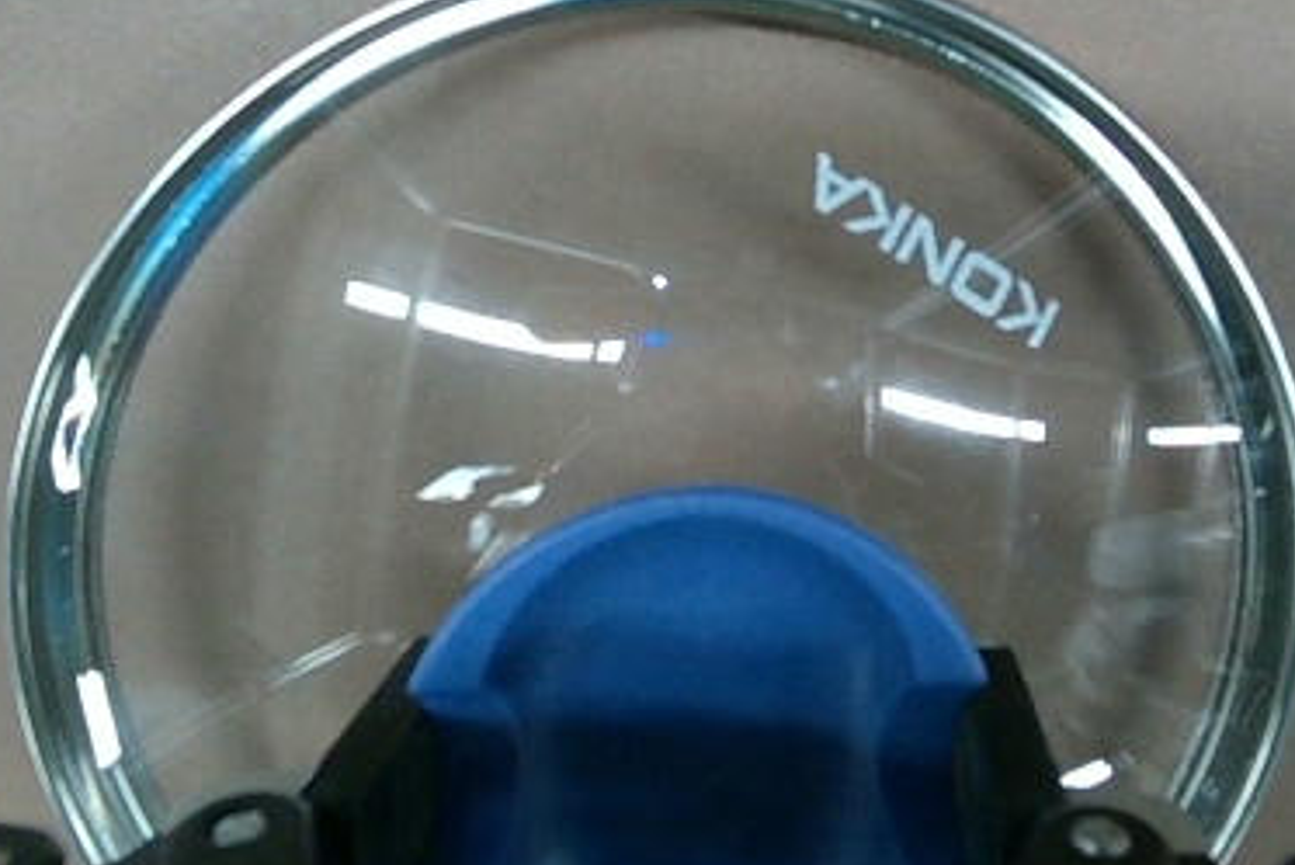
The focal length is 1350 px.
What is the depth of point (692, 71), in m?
0.17
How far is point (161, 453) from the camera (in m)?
0.18
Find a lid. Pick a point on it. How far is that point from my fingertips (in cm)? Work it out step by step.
Where the fingertips would meet: pixel (711, 760), depth ≈ 16.4 cm
Lid: pixel (581, 234), depth ≈ 17.8 cm
Ahead = object depth − fingertip depth = 17.8 − 16.4 = 1.4 cm
Right of the fingertips ≈ -1.8 cm
Down from the fingertips ≈ -6.4 cm
Distance = √(ahead² + right² + down²) = √(1.4² + (-1.8)² + (-6.4)²) = 6.8 cm
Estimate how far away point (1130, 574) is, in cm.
18.2
